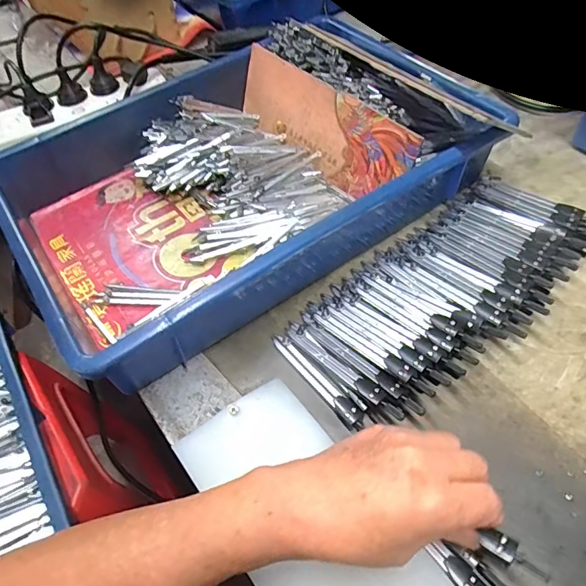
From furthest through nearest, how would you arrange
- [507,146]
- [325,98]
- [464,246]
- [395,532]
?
[507,146], [325,98], [464,246], [395,532]

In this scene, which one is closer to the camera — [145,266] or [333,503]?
[333,503]

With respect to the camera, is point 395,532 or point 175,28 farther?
point 175,28

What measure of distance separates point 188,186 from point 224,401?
23.1cm

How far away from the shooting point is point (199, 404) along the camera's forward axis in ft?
1.139

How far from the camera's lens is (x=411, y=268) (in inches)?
15.56

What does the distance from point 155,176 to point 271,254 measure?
20.1 cm

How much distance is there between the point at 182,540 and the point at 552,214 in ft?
1.264

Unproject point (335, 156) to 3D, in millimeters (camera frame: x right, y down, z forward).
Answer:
(42, -135, 461)

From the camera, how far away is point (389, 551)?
216mm

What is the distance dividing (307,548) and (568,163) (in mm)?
456

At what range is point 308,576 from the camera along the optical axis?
26.9 cm

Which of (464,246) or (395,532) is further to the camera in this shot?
(464,246)

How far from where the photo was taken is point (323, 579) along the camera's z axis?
0.879 ft

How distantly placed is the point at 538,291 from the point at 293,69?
309 millimetres

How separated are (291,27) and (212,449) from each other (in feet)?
1.390

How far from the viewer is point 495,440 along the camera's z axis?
322mm

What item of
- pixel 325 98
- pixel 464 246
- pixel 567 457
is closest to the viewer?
pixel 567 457

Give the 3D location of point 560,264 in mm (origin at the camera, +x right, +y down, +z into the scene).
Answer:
(216, -23, 379)

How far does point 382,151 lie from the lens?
41.7cm

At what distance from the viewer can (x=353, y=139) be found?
0.438 metres

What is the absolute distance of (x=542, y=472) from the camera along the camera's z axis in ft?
1.007

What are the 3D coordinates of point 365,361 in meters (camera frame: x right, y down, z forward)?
(0.055, 0.052, 0.347)
